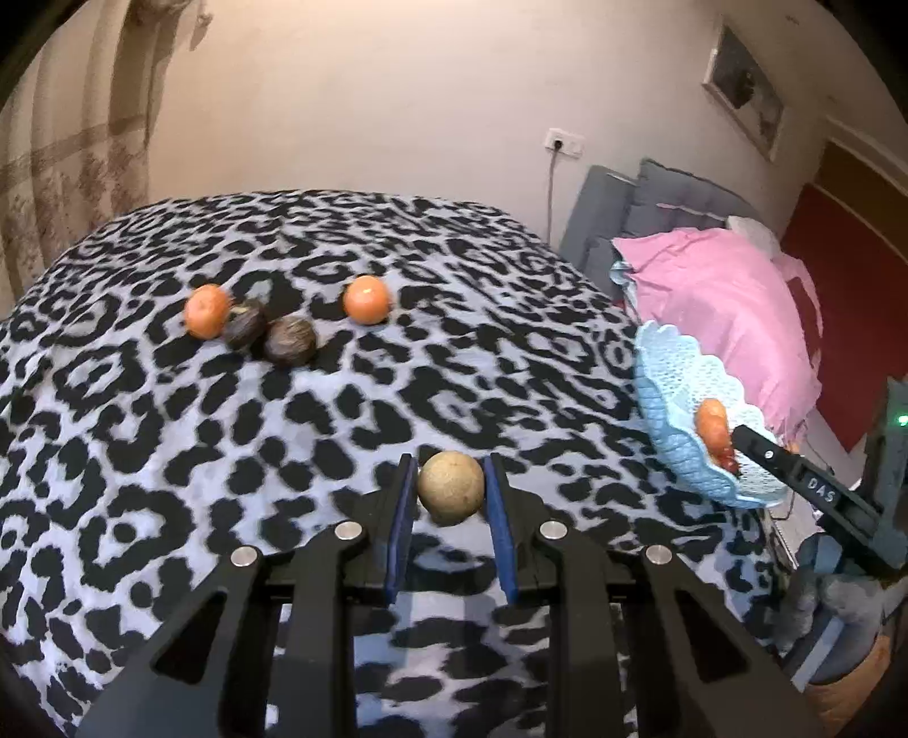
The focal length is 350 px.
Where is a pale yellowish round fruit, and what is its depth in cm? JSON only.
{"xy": [452, 480], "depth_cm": 11.3}
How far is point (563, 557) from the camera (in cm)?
6.9
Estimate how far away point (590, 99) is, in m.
1.001
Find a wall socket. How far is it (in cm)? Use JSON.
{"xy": [572, 145], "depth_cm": 113.8}
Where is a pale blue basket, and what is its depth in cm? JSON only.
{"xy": [673, 377], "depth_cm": 32.7}
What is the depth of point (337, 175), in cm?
99.9
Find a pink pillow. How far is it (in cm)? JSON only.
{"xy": [707, 282], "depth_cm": 96.1}
